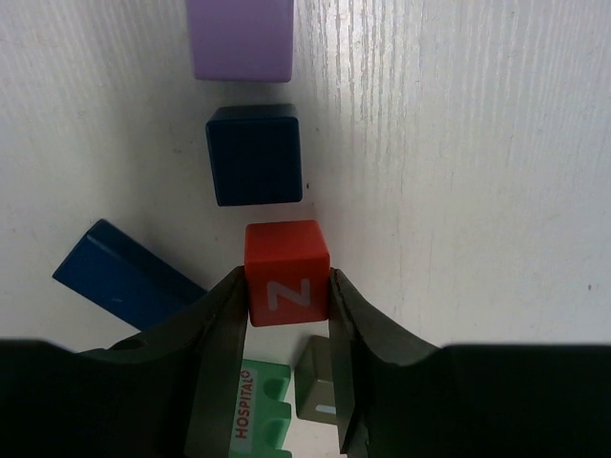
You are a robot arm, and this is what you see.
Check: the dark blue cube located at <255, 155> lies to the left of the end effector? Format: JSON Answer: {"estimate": true}
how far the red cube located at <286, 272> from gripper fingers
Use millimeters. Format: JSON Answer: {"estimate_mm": 20}
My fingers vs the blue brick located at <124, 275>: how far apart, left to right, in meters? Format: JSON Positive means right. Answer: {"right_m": -0.070}
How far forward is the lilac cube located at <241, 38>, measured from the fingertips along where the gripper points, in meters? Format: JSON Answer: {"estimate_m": 0.028}
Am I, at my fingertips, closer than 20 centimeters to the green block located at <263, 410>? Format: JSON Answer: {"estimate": true}
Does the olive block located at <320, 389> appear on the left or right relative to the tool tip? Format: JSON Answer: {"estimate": "right"}
